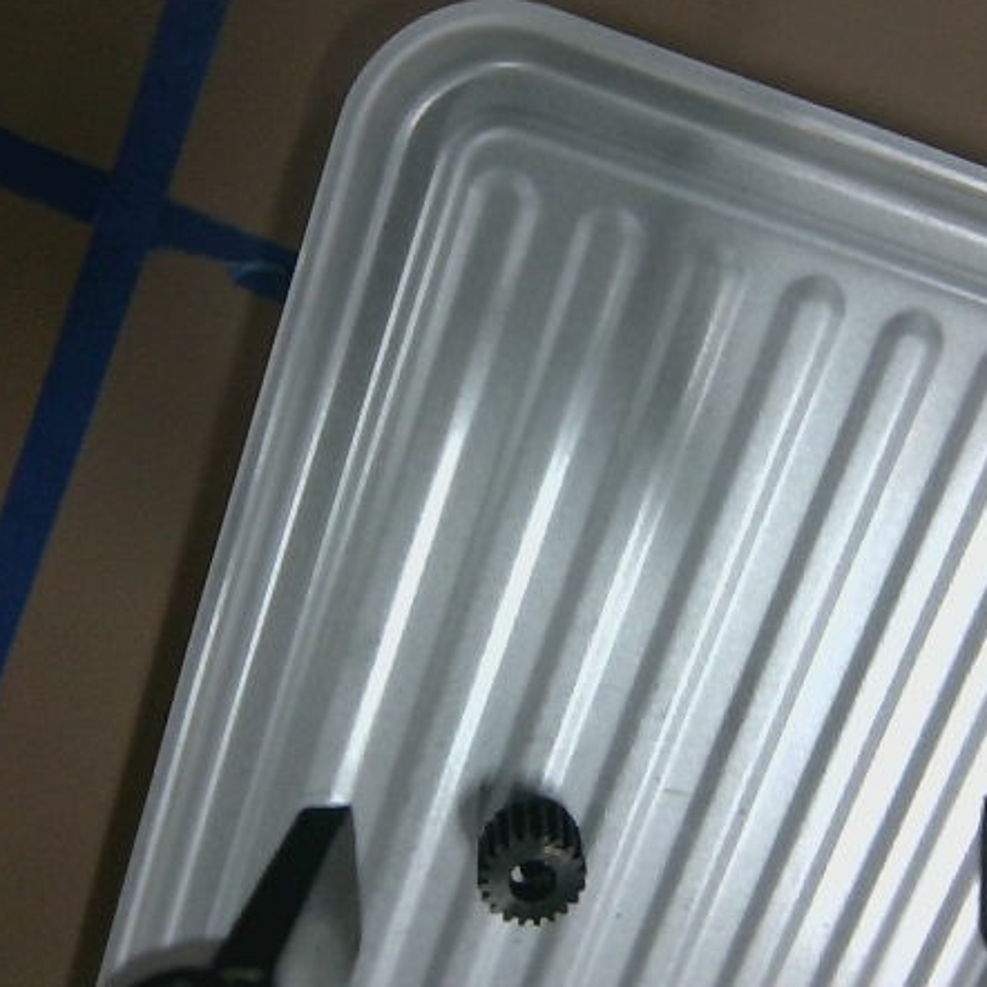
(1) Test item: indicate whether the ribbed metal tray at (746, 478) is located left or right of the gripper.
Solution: Easy: right.
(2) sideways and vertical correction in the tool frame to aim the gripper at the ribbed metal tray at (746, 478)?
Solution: It's 1.9 cm right and 4.7 cm up.
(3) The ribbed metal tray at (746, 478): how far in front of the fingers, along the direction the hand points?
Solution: 4.6 cm.
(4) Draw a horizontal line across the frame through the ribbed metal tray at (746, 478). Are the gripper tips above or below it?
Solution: In the frame, the gripper tips are below the ribbed metal tray at (746, 478).
